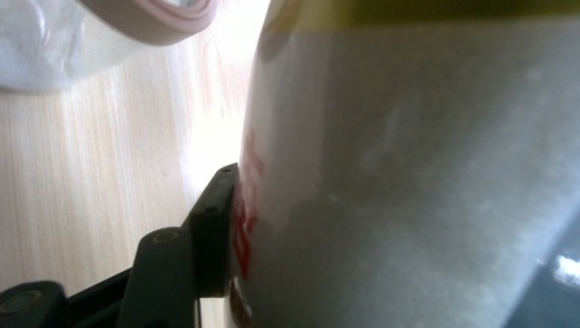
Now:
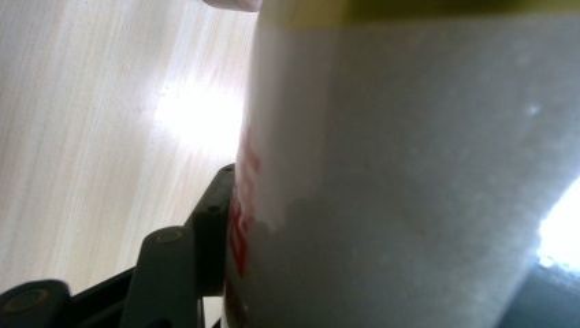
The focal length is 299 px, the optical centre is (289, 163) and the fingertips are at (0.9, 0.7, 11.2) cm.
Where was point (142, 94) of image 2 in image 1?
[162, 159]
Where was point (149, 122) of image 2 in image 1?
[178, 180]
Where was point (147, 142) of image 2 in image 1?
[184, 199]
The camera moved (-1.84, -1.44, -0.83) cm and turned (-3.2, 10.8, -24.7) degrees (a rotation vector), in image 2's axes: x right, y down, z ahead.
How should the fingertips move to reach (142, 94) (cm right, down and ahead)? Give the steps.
In image 1: (162, 159)
Lens distortion: small
With the camera's turn undone = (162, 159) rotated by (3.2, -10.8, 24.7) degrees = (108, 70)
Shift in x = 108 - 142 = -34 px
Pixels from centre = 108 - 289 = -181 px
Depth = (focal length * move right - pixels from centre * move ahead) / shift = (299 * (-1.84) - (-181) * (-0.83)) / (-34) = (-550.16 - 150.23) / (-34) = -700.39 / (-34) = 20.6 cm
Right of the camera = (x - centre x) * depth / focal length = (142 - 289) * 20.6 / 299 = -10.1 cm
Down from the camera = (y - centre y) * depth / focal length = (94 - 163) * 20.6 / 299 = -4.8 cm
Offset = (right, down, depth) - fingertips = (-10.1, -4.8, 20.6) - (0.9, 0.7, 11.2) = (-11.0, -5.5, 9.4) cm
Would closing now pinch that exact spot? no
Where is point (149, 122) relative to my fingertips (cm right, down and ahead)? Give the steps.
In image 1: (178, 180)
Lens distortion: small
With the camera's turn undone = (178, 180) rotated by (3.2, -10.8, 24.7) degrees = (117, 99)
Shift in x = 117 - 149 = -32 px
Pixels from centre = 117 - 289 = -172 px
Depth = (focal length * move right - pixels from centre * move ahead) / shift = (299 * (-1.84) - (-172) * (-0.83)) / (-32) = (-550.16 - 142.76) / (-32) = -692.92 / (-32) = 21.7 cm
Right of the camera = (x - centre x) * depth / focal length = (149 - 289) * 21.7 / 299 = -10.2 cm
Down from the camera = (y - centre y) * depth / focal length = (122 - 163) * 21.7 / 299 = -3.0 cm
Offset = (right, down, depth) - fingertips = (-10.2, -3.0, 21.7) - (0.9, 0.7, 11.2) = (-11.1, -3.7, 10.5) cm
Would closing now pinch that exact spot? no
